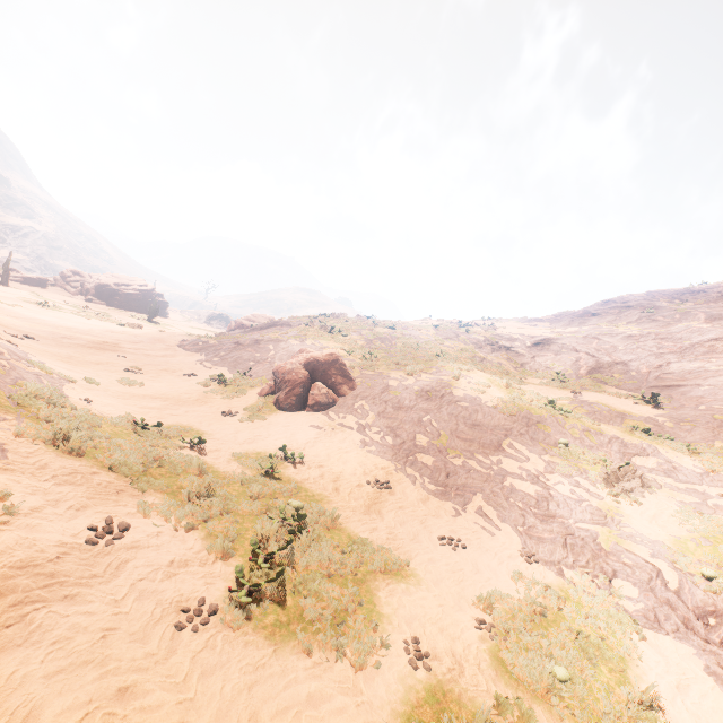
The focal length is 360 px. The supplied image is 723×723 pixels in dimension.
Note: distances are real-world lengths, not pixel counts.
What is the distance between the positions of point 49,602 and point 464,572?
6.96 m

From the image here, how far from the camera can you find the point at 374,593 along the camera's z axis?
629 centimetres

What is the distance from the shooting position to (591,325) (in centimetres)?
2911

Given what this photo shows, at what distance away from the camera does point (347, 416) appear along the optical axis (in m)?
14.8

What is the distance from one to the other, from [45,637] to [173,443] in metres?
6.64

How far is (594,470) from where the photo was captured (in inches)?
435

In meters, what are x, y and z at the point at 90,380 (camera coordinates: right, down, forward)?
(-9.79, 0.67, 13.09)

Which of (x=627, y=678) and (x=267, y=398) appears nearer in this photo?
(x=627, y=678)

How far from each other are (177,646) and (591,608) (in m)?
7.30

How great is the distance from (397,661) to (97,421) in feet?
28.7

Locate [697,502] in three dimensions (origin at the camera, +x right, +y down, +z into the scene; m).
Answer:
(9.09, 3.80, 9.77)

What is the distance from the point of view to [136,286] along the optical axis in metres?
56.2

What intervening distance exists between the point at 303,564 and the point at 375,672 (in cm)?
207

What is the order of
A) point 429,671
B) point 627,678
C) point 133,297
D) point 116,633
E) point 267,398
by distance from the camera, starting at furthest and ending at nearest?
point 133,297, point 267,398, point 627,678, point 429,671, point 116,633

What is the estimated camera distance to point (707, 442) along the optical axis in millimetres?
12492

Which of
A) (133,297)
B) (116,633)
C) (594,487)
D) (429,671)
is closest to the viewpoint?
(116,633)

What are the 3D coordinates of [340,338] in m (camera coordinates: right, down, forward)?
(-1.42, -1.57, 24.48)

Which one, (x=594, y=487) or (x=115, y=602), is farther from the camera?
(x=594, y=487)

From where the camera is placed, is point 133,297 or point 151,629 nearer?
point 151,629

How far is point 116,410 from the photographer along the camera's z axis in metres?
11.1

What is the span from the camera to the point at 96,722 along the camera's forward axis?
11.0 ft

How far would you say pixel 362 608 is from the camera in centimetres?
585

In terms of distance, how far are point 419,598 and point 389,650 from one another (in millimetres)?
1508
